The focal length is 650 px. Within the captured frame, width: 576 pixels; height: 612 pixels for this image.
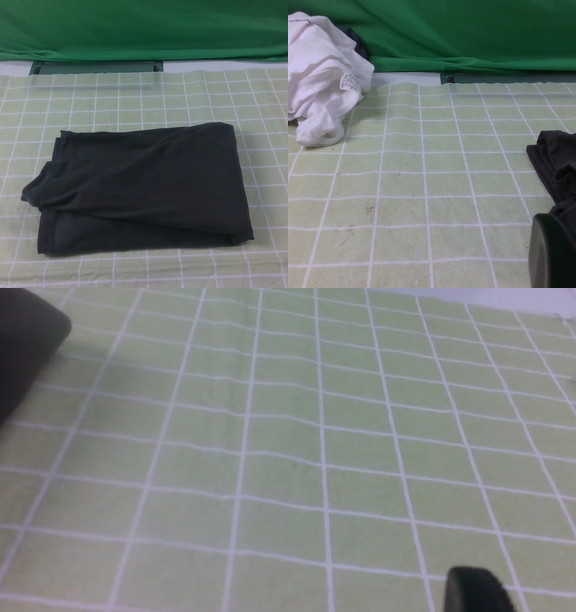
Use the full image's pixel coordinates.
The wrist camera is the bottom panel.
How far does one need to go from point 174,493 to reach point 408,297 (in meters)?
0.360

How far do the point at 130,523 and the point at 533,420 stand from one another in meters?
0.295

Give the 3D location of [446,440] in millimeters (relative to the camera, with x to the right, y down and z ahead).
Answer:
(104, -6, 428)

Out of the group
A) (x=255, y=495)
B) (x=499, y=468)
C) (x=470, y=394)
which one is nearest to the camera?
(x=255, y=495)

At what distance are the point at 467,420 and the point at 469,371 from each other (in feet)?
0.246

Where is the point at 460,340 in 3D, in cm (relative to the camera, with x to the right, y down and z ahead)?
(14.7, -9.3, 55.3)

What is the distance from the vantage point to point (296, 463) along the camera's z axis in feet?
1.255

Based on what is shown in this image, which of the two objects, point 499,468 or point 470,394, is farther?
point 470,394

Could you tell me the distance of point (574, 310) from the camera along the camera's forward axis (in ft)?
2.140

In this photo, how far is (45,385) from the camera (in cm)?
40.4

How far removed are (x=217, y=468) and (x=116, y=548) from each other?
8.0 centimetres

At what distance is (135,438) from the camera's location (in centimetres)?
37.7

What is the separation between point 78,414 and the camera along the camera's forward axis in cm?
38.6

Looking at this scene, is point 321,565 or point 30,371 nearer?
point 321,565

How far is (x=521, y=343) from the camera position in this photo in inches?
22.30

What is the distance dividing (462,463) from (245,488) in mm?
143

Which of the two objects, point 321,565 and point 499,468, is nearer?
point 321,565

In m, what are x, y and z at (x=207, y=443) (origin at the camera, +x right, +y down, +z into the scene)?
(-0.047, -0.004, 0.385)

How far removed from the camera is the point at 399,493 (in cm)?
37.6

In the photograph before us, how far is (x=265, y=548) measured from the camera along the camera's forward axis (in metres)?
0.324

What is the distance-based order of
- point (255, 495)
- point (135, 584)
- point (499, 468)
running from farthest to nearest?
point (499, 468)
point (255, 495)
point (135, 584)

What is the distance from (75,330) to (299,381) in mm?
160

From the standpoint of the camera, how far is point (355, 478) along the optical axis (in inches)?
14.95
